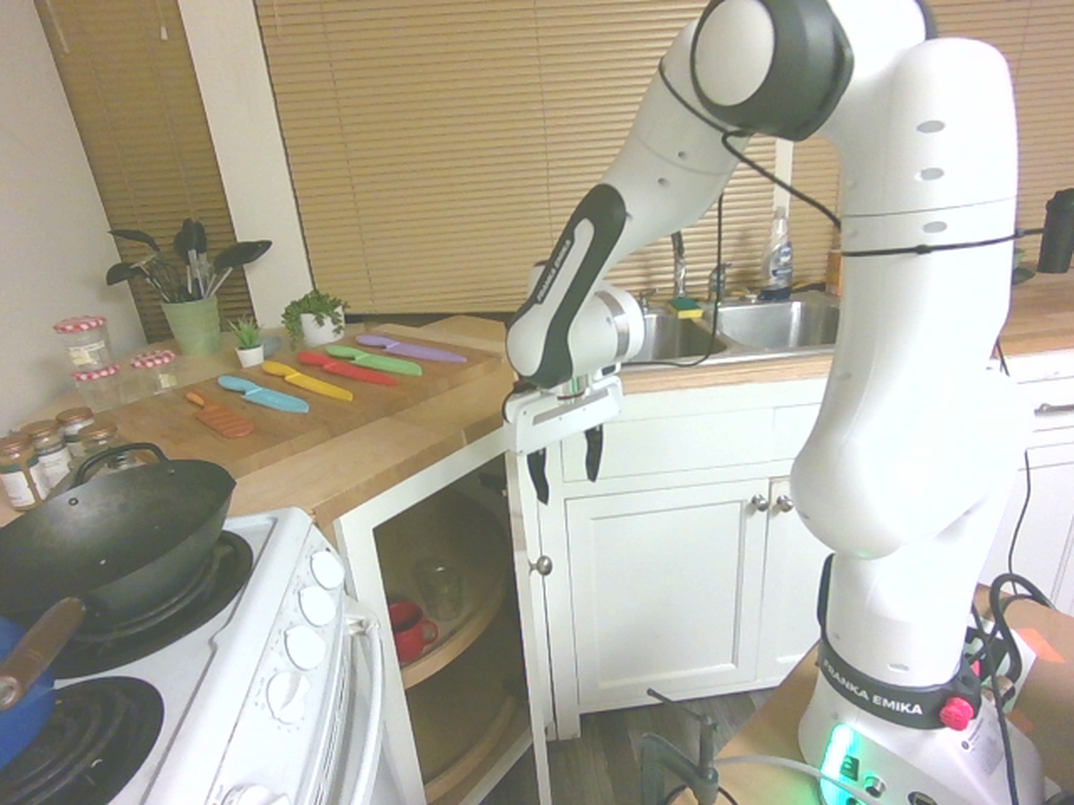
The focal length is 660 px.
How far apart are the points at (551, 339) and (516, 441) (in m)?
0.211
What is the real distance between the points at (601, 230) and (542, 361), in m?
0.168
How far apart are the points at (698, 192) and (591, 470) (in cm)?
50.0
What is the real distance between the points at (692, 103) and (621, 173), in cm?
9.7
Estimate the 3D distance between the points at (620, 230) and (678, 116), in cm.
11.5
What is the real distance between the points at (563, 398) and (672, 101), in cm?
43.5
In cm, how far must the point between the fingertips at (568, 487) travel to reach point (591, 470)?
4.5
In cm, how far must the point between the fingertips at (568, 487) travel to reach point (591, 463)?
5.1
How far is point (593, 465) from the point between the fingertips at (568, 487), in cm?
5.1
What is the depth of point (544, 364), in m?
0.751
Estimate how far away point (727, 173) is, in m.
0.626
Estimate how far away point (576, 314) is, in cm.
71.9
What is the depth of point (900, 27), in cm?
47.5
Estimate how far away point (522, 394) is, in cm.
90.0
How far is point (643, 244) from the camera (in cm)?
66.6
